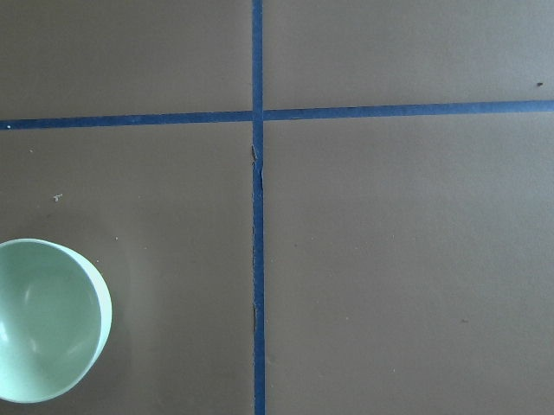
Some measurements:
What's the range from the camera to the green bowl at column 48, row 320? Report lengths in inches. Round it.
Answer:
15 in
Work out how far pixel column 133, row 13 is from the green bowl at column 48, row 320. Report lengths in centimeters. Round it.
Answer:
31 cm
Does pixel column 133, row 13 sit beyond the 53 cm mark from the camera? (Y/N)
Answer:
N
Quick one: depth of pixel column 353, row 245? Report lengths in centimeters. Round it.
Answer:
37 cm
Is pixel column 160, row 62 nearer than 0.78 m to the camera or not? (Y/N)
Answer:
Y
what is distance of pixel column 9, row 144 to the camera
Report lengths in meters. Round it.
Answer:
0.40 m
